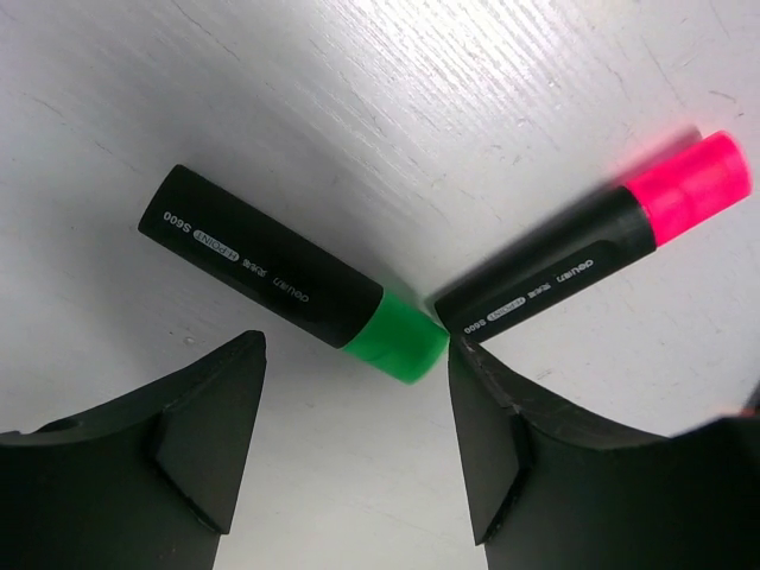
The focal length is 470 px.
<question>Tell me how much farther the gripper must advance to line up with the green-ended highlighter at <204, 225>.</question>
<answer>approx. 0.6 in</answer>
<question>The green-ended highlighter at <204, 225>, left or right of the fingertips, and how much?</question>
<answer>left 1.7 in</answer>
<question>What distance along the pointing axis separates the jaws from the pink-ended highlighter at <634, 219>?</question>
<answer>approx. 1.2 in</answer>
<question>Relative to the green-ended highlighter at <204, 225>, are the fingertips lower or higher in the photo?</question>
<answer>lower</answer>
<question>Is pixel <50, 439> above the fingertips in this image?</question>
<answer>no</answer>
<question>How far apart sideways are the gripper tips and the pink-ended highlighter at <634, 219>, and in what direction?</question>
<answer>right 3.5 in</answer>
